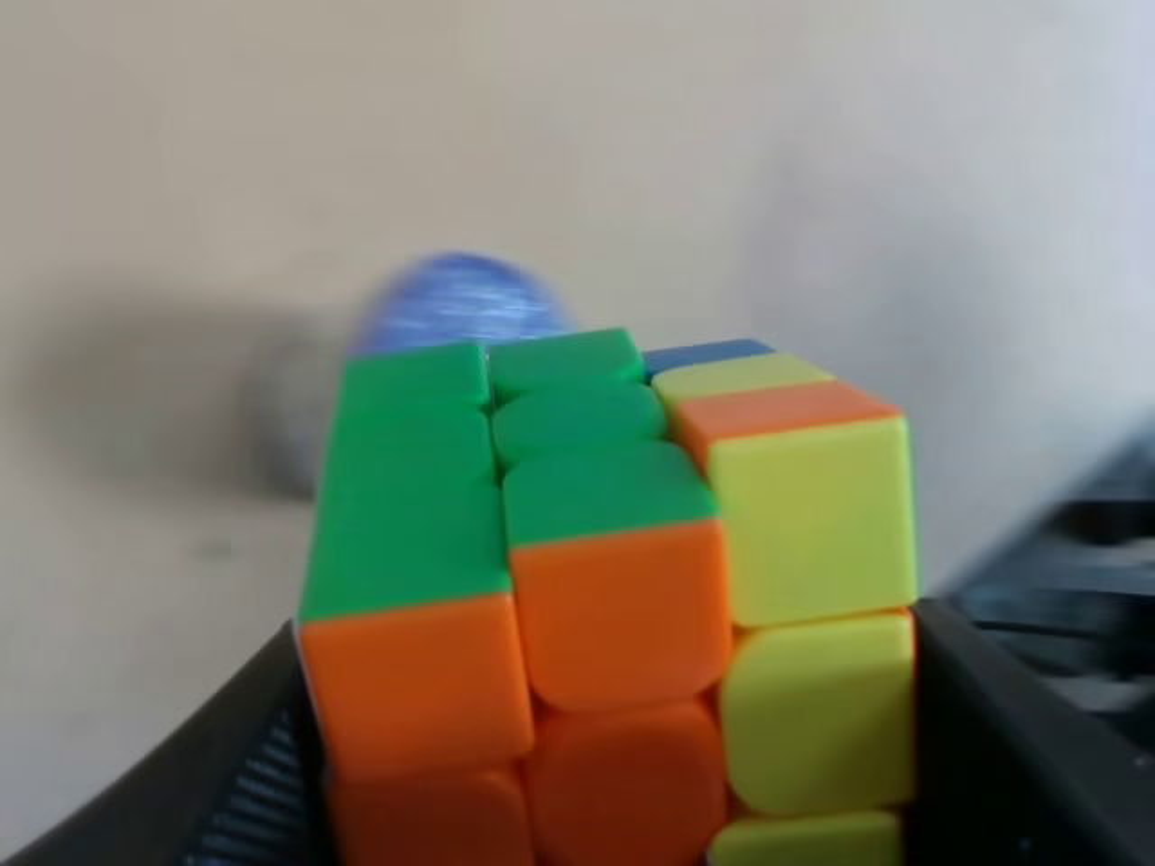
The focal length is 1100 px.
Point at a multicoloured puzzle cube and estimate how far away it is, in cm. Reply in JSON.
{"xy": [607, 632], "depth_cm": 10.3}
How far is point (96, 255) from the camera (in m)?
0.346
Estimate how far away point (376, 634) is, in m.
0.098
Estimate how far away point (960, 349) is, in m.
0.527
